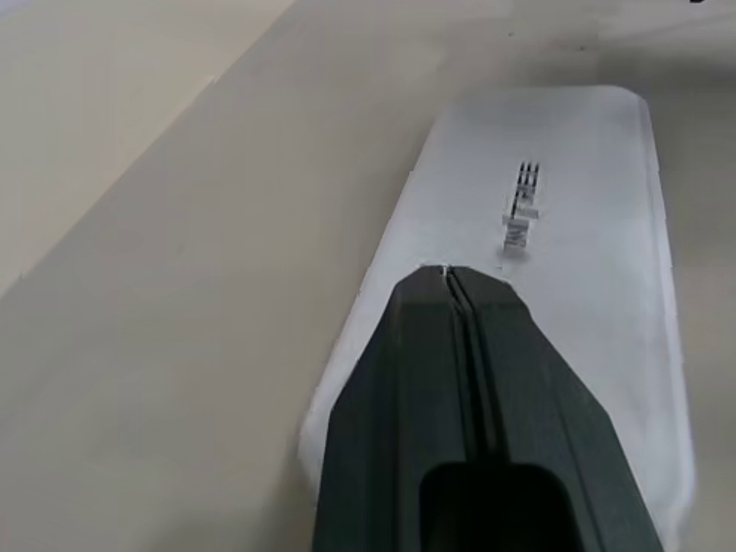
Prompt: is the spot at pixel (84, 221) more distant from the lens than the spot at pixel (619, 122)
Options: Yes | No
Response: Yes

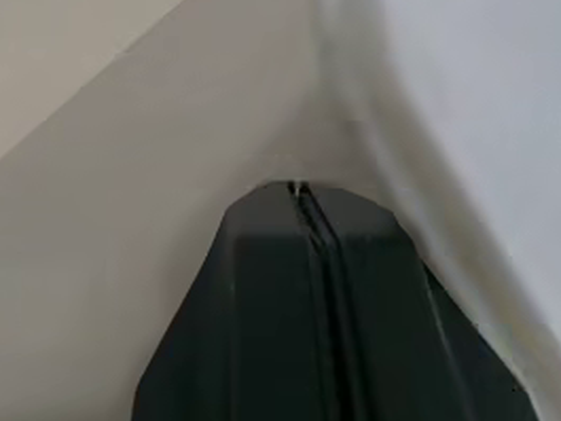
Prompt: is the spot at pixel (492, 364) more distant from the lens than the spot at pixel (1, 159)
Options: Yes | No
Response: No

